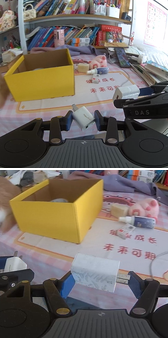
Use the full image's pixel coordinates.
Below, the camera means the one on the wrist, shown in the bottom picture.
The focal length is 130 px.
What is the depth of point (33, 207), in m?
0.30
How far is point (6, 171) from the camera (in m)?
0.96
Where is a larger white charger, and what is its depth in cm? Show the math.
Position in the image: (95, 275)
Endpoints: (70, 267), (117, 277)
Size in pixels = sqrt((117 - 70)^2 + (277 - 267)^2) = 48 px
Actual size ≈ 4.6 cm
Distance from the camera = focal length * actual size / size in pixels = 130 * 4.6 / 48 = 12.5 cm
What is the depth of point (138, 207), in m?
0.39
